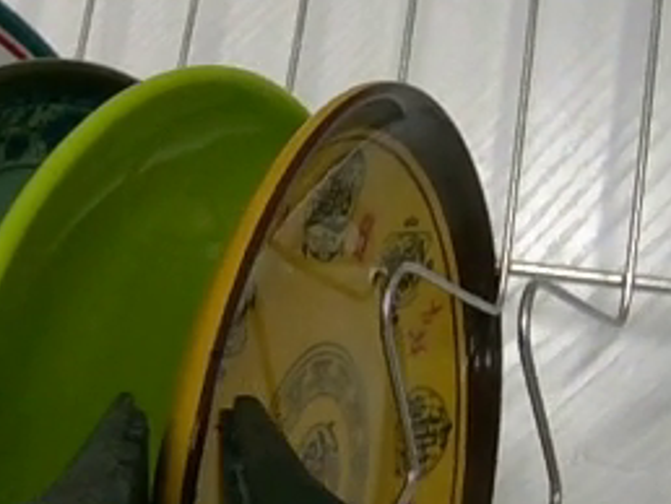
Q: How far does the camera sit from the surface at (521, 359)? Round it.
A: 27 cm
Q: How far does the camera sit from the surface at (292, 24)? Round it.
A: 30 cm
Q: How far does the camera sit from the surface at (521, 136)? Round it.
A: 28 cm
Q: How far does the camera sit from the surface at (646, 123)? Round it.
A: 28 cm
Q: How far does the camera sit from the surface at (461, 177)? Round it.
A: 21 cm
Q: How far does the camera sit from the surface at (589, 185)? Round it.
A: 28 cm
